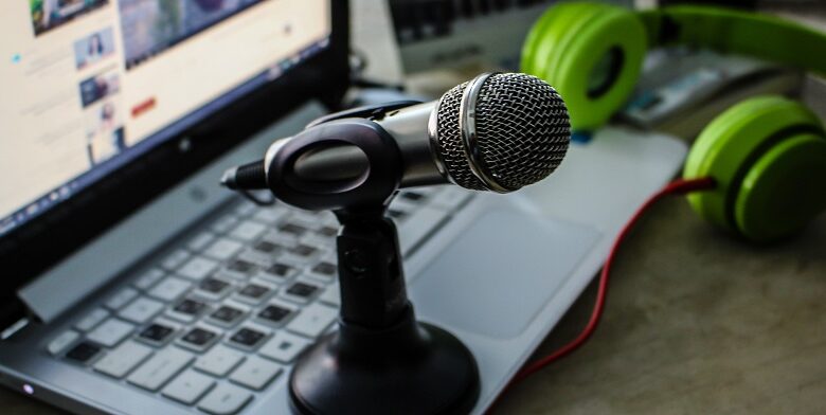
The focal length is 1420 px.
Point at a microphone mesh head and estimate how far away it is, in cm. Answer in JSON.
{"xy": [505, 131], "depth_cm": 50.5}
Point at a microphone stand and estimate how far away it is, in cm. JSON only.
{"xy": [380, 338], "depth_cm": 57.8}
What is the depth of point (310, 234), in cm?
71.3
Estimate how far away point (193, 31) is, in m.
0.704
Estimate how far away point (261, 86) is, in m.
0.767
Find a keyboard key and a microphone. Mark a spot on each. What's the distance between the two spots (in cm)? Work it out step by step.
Keyboard key: pixel (160, 368), depth ≈ 61.9 cm
Microphone: pixel (447, 140), depth ≈ 51.4 cm
Offset across the image ≈ 15.5 cm
Depth offset = 61.9 - 51.4 = 10.5 cm
Distance = √(offset across the image² + depth offset²) = √(15.5² + 10.5²) = 18.7 cm
